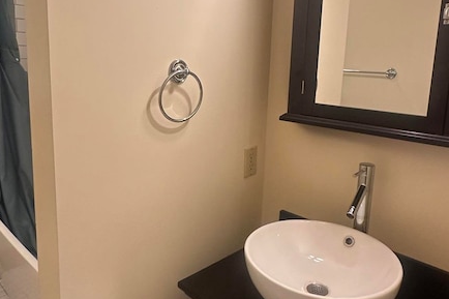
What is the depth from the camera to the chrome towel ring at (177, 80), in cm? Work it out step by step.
Edges: (180, 59), (180, 125)
Actual size across the view ≈ 19.3 cm
Size in the image = 125 - 59 = 66 px
Focal length ≈ 360 px
Distance from the camera = focal length × actual size / size in the image = 360 × 19.3 / 66 = 105.3 cm
